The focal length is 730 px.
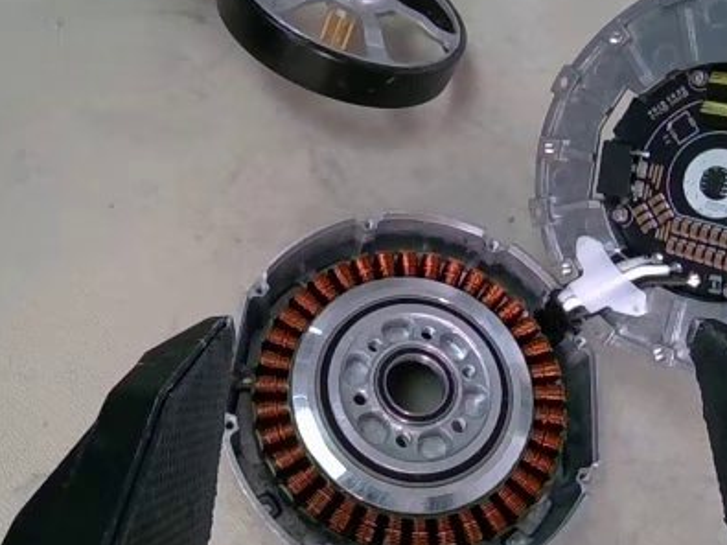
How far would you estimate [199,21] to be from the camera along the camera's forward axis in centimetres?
26.1

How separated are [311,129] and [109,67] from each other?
0.239 feet

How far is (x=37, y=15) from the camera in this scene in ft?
0.831

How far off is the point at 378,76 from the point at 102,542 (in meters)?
0.178

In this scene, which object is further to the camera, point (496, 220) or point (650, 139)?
point (496, 220)

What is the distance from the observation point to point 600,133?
0.568 feet

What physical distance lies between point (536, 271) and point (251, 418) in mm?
80

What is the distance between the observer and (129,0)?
261mm

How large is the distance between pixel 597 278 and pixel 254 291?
82 millimetres

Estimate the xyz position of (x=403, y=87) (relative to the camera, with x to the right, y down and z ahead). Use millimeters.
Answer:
(13, -58, 226)

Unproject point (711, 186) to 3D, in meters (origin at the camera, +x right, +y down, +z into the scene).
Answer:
(0.076, -0.019, 0.156)

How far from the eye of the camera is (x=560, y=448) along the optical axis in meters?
0.172

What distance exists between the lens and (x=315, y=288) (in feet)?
0.601

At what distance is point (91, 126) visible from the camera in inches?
9.20

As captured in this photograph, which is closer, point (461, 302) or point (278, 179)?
point (461, 302)

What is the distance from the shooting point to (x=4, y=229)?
8.32 inches

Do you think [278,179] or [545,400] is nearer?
[545,400]

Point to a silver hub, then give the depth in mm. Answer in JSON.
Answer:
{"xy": [411, 394], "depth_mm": 175}
